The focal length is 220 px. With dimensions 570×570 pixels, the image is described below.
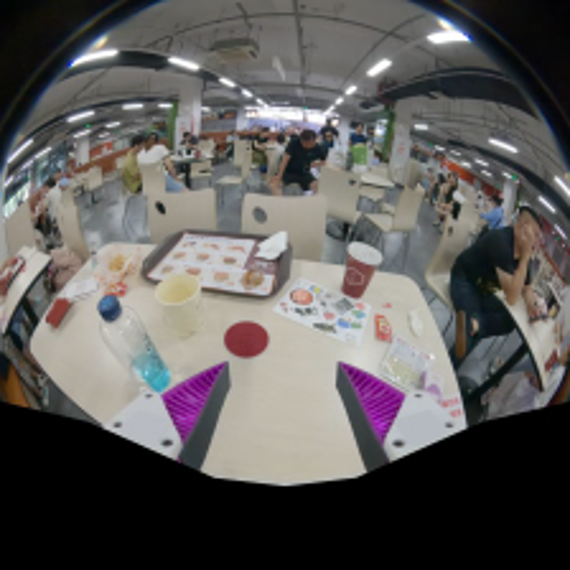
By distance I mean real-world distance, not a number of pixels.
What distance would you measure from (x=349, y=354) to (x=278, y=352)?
0.481 ft

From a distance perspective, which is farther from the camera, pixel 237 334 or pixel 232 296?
pixel 232 296

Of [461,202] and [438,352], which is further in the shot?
[461,202]

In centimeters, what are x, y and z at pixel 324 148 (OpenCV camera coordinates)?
(45.2, -160.6, 227.0)

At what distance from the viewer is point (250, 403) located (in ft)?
1.092

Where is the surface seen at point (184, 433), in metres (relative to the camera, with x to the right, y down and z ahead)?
(-0.042, 0.062, 0.069)

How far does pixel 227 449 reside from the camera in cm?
26.2

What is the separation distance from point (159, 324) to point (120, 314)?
9.25 inches

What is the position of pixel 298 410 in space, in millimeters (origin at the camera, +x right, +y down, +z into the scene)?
(21, 214, 330)

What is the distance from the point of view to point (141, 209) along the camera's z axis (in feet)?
8.973

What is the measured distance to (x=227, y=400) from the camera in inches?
13.06

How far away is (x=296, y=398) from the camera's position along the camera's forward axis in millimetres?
349

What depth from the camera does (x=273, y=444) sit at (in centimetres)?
27.9

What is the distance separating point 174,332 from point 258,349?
0.178 metres

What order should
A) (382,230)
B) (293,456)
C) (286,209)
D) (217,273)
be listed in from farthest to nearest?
(382,230) > (286,209) > (217,273) > (293,456)

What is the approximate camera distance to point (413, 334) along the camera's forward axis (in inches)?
18.94

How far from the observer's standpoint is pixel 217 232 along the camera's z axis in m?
0.733

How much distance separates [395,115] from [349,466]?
23.848 feet

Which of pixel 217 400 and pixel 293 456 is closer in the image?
pixel 217 400

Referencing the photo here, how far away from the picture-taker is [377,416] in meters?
0.083

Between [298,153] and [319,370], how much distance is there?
2.553 metres

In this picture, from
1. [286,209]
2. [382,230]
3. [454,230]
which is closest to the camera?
[286,209]

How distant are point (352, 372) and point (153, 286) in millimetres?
565
